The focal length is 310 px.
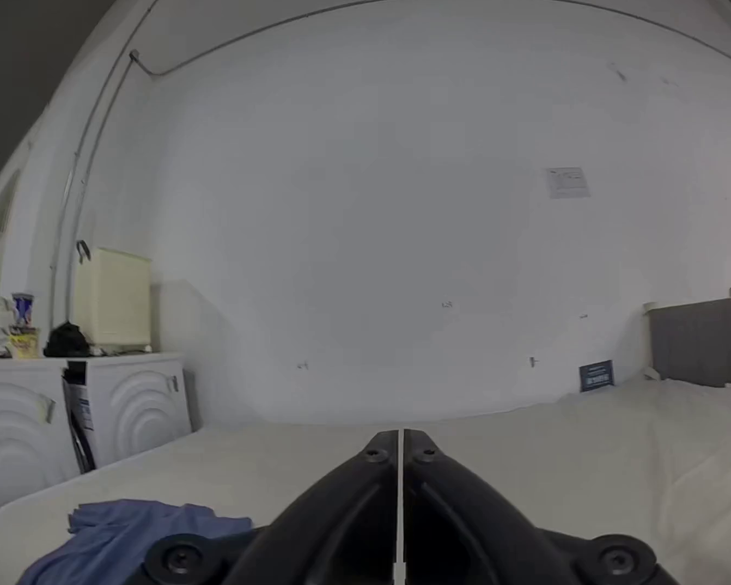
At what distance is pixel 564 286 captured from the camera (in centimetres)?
115.1

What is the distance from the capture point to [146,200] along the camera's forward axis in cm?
169.9

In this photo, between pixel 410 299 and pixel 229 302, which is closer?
pixel 410 299

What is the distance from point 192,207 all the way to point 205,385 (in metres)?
0.987

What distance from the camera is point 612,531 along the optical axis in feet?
0.879

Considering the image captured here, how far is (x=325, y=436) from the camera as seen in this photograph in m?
1.017

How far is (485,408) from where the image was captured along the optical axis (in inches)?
45.31

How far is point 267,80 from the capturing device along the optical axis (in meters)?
1.636

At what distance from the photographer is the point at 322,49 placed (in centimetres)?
159.2

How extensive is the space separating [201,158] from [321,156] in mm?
825

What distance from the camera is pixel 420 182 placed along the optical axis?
1.337 metres

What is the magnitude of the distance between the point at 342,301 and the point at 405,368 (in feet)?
1.275

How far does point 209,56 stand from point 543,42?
2.477 meters

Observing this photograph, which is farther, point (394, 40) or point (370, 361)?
point (394, 40)

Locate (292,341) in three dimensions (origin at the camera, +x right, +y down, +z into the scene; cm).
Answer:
(-32.7, 21.8, 135.4)

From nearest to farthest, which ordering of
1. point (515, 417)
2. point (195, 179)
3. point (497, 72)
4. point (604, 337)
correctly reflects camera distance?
point (515, 417) < point (604, 337) < point (497, 72) < point (195, 179)

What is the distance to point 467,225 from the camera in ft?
4.169

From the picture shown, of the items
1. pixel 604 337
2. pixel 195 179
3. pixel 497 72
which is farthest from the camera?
pixel 195 179

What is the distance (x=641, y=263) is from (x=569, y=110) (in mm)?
899

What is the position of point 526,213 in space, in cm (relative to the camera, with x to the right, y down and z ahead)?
(70.9, -35.6, 122.5)

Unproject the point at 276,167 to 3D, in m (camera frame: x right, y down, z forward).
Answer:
(-0.470, -0.648, 1.501)

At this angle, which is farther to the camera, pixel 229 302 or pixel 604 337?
pixel 229 302

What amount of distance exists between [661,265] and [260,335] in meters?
1.993
